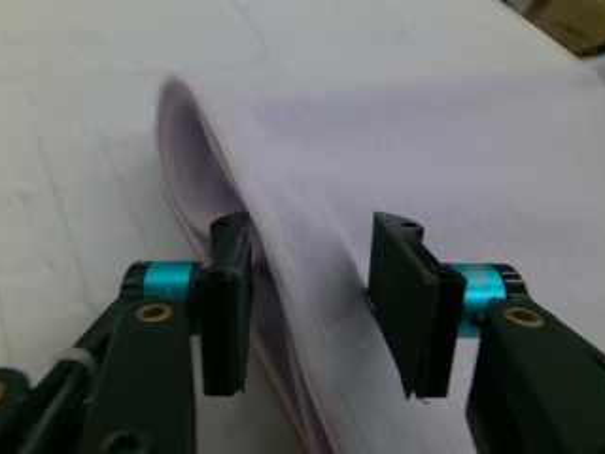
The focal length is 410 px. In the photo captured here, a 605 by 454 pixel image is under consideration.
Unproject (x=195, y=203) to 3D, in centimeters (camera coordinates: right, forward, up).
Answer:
(-3.1, 11.7, 0.7)

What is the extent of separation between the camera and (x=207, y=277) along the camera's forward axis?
7.1 cm

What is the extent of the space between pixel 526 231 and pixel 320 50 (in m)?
0.146

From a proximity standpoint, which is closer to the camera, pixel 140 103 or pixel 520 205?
pixel 140 103

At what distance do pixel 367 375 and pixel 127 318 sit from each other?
0.185 ft

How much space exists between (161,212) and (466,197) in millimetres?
135

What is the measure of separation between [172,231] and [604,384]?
0.337 ft

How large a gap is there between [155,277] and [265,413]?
0.052 meters

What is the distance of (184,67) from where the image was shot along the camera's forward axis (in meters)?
0.183

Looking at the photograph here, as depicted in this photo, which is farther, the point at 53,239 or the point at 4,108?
the point at 4,108

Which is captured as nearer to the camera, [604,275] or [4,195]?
[4,195]

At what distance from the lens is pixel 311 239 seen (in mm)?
109

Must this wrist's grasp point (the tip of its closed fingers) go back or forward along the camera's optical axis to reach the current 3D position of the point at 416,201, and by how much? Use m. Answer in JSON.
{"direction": "forward", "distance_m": 0.063}

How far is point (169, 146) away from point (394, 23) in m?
0.246

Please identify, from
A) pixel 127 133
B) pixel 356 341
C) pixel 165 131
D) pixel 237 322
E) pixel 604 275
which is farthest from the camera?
pixel 604 275

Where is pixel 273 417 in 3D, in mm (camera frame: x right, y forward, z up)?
(-8, 104, -48)

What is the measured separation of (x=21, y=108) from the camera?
136 mm

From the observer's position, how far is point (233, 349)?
72mm

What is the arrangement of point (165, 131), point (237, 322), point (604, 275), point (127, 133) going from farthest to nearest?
point (604, 275) > point (127, 133) > point (165, 131) > point (237, 322)

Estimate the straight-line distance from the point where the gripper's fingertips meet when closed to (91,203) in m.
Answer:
0.069

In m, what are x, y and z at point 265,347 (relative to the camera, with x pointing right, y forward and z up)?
(-0.009, 0.095, -0.028)

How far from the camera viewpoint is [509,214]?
19.5 centimetres

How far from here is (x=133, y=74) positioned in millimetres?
168

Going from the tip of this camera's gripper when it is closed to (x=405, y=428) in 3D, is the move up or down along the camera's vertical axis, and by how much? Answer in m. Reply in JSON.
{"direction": "down", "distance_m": 0.038}

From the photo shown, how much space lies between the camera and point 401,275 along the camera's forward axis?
8.7 centimetres

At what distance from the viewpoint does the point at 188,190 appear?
0.390ft

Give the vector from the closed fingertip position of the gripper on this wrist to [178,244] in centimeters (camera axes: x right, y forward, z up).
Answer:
(-3.8, 0.4, 0.2)
